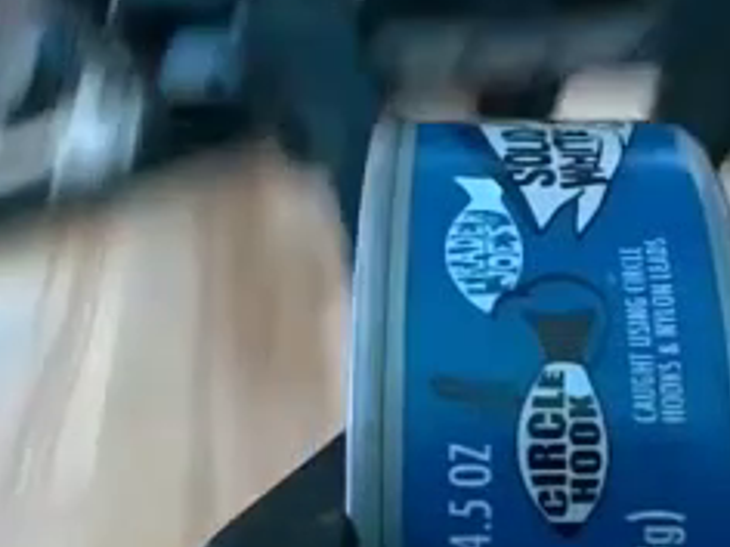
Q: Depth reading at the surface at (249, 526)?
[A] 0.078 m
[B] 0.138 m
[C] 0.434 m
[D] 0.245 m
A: A
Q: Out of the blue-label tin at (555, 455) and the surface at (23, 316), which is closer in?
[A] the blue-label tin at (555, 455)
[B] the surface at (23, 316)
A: A
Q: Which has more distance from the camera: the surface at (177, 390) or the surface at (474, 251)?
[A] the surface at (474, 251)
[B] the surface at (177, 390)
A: B
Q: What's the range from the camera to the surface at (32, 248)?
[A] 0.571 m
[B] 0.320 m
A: A
